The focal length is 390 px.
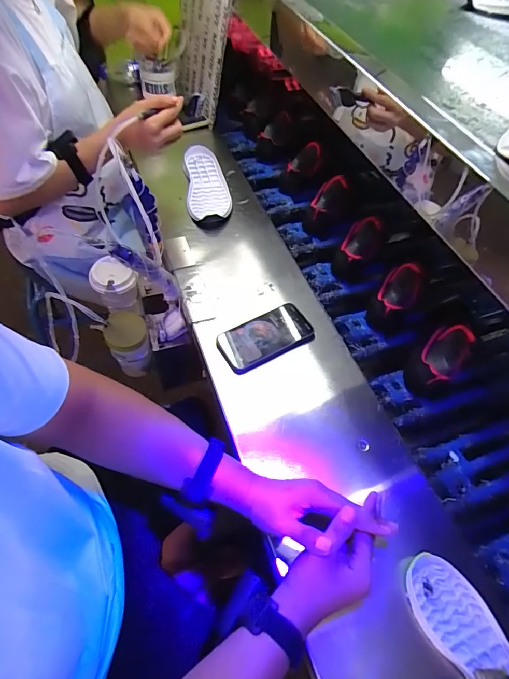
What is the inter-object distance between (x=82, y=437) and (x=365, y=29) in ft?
3.750

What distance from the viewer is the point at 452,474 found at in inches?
23.97

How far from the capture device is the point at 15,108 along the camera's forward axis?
578 millimetres

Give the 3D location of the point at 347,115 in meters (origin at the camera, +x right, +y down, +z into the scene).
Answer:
(0.239, -0.576, 1.003)

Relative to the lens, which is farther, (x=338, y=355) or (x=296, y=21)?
(x=296, y=21)

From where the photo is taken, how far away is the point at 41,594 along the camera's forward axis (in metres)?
0.311

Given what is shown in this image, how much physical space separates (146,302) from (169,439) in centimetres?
41.6

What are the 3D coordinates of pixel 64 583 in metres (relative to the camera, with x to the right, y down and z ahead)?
(-0.167, 0.215, 0.343)

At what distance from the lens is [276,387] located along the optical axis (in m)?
1.325

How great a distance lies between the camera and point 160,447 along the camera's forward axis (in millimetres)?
466

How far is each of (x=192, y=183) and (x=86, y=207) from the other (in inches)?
10.04

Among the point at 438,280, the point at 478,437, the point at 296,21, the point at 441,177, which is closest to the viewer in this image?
the point at 478,437

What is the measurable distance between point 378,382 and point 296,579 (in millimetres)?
377

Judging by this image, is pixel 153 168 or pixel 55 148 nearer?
pixel 55 148

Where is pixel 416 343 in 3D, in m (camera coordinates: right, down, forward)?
(0.311, 0.007, 0.747)

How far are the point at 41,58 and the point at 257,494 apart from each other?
0.750 m

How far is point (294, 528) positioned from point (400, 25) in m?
1.168

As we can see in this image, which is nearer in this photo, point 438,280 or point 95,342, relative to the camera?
point 95,342

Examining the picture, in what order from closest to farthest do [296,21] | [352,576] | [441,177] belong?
[352,576]
[296,21]
[441,177]

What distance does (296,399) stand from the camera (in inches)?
51.44

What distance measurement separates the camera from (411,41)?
1003mm

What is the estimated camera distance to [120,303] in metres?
0.813

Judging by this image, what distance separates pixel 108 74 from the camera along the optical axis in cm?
122.1
